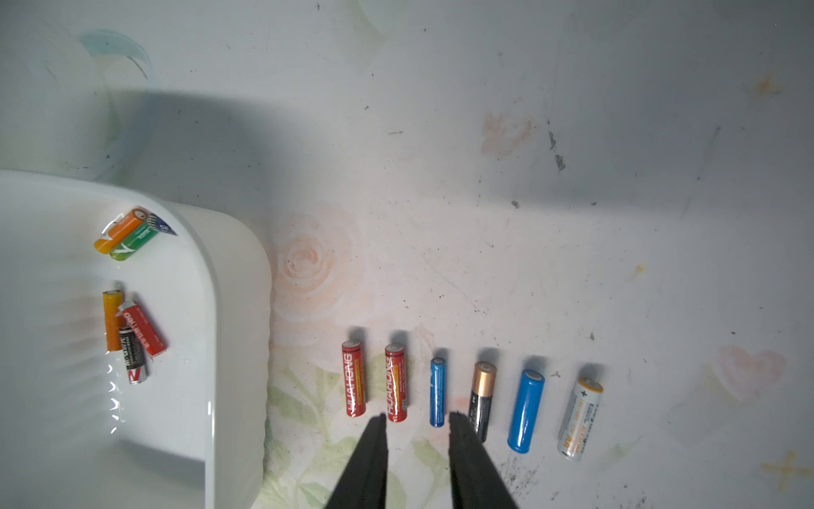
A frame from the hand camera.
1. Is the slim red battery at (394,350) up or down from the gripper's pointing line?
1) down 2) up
1)
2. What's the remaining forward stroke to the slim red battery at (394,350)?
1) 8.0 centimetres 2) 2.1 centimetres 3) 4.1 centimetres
1)
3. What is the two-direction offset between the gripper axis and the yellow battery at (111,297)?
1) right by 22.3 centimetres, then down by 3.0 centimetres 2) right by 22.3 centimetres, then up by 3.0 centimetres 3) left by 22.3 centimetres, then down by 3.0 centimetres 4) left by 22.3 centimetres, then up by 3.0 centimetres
3)
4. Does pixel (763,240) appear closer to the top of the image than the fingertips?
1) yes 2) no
1)
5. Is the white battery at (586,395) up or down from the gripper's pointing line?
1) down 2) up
1)
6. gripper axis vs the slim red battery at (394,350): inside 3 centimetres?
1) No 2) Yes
1)
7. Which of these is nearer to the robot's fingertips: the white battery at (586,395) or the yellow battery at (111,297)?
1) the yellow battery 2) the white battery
2)
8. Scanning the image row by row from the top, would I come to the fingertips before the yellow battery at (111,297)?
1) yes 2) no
2)
